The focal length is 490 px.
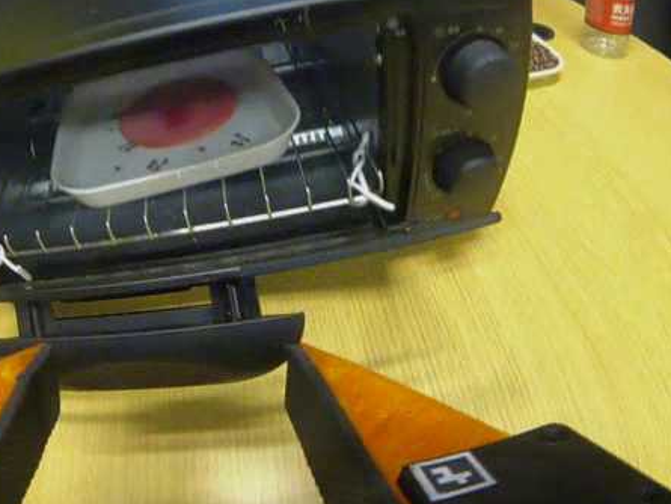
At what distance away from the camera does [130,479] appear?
0.22 meters

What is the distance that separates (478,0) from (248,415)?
0.811 feet

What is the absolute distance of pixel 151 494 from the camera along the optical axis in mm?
214

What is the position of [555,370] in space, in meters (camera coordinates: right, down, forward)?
(0.133, 0.082, 0.261)

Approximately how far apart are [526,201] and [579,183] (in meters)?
0.06

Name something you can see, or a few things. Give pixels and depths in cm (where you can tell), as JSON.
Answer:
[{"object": "small dish", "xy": [542, 55], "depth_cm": 45.1}, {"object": "wire rack", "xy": [186, 212]}, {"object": "white square tray", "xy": [178, 129]}, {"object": "black toaster oven", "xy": [261, 8], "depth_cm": 15.7}, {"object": "round wooden table", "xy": [638, 279]}]

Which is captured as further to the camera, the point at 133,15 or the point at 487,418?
the point at 487,418

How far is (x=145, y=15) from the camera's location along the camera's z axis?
0.539 feet

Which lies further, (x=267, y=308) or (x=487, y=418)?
(x=267, y=308)

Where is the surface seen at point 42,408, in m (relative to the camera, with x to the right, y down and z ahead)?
(-0.080, 0.057, 0.121)

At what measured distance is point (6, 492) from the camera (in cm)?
8.2

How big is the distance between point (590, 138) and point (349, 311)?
27.8 centimetres

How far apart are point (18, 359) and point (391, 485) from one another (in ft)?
0.37

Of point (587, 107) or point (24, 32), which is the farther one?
point (587, 107)

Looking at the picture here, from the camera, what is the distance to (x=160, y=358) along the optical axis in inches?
6.05

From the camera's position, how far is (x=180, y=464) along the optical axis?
0.745 feet

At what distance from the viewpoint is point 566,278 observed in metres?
0.30

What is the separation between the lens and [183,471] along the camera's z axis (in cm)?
22.5
